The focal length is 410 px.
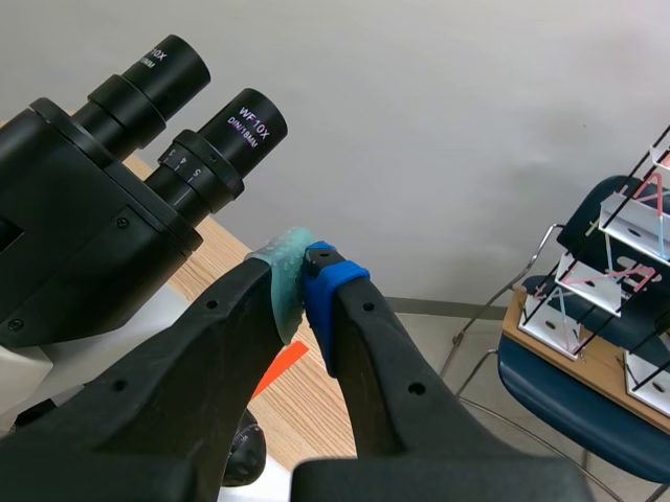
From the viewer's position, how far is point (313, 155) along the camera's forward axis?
3.643 feet

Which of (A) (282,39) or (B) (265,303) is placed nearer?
(B) (265,303)

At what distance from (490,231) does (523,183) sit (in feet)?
0.65

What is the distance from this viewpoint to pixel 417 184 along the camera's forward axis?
3.946ft

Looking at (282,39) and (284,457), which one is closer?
(284,457)

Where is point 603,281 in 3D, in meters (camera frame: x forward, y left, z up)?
(0.976, -0.631, -0.080)

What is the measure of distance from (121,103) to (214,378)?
0.16 metres

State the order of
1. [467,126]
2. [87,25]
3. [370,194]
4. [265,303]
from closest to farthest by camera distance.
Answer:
[265,303]
[87,25]
[467,126]
[370,194]

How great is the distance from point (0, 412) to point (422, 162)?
110.4cm

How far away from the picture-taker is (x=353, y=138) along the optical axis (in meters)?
1.08

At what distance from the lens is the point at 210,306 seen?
8.9cm

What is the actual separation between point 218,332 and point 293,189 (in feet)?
3.70

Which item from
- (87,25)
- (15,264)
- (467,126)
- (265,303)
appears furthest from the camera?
(467,126)

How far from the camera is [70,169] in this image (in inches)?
5.60

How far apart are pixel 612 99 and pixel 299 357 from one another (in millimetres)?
1040

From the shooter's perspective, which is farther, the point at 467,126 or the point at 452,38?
the point at 467,126

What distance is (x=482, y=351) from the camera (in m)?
1.56

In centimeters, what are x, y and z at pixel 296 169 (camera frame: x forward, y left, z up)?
(114.0, 12.5, 21.9)

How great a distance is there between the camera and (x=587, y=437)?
907 mm

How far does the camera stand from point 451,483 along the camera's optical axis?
0.137 ft

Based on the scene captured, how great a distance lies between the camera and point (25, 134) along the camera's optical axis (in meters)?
0.14

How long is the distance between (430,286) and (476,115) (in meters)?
0.67

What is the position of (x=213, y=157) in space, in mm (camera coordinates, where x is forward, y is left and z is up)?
(171, 54, 38)
